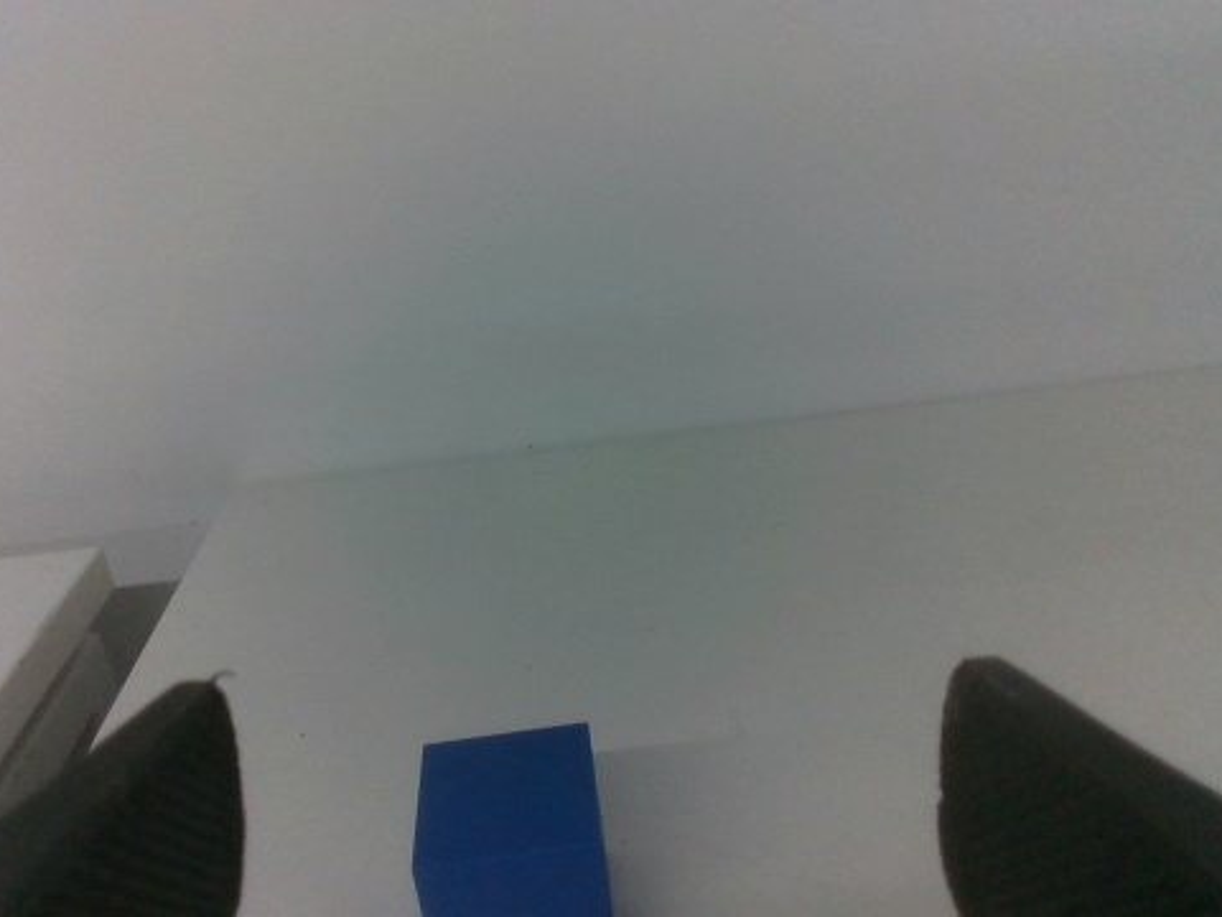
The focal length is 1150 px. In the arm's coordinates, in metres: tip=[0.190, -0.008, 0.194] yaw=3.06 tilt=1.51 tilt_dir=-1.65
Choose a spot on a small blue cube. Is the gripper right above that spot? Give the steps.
Small blue cube: at (512, 821)
Going straight down, the gripper lands: below the picture
Error right in the picture ≈ -0.032 m
Error up in the picture ≈ 0.145 m
Picture right, in the arm's axes = (cos(yaw), sin(yaw)) = (cos(3.06), sin(3.06)) = (-0.997, 0.082)
Picture up, in the arm's axes = (-sin(yaw), cos(yaw)) = (-0.082, -0.997)
Move = error right × picture right + error up × picture up = -0.032 × (-0.997, 0.082) + 0.145 × (-0.082, -0.997) = (0.020, -0.147) m
Target = tip + move = (0.190, -0.008) + (0.020, -0.147) = (0.210, -0.155) m
Distance to move = √(0.020² + (-0.147)²) = 0.148 m
Lined up (within 0.02 m)? 0.148 ≥ 0.02, so no
